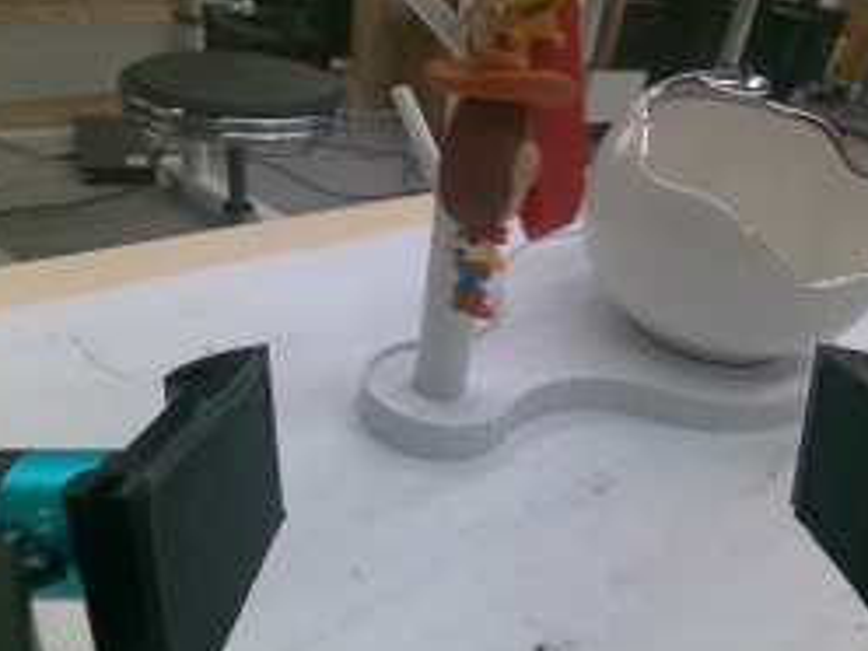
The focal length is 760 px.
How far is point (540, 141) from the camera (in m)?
0.22
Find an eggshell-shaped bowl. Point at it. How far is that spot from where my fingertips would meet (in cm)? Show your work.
Where the fingertips would meet: at (537, 438), depth ≈ 11.4 cm
Eggshell-shaped bowl: at (743, 229), depth ≈ 27.5 cm
Forward = object depth − fingertip depth = 27.5 − 11.4 = 16.1 cm
Right of the fingertips ≈ 8.9 cm
Down from the fingertips ≈ -6.5 cm
Total distance = √(forward² + right² + down²) = √(16.1² + 8.9² + (-6.5)²) = 19.5 cm
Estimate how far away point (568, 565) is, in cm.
24.0
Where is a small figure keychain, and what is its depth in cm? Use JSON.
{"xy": [505, 89], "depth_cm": 19.3}
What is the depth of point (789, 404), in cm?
32.0
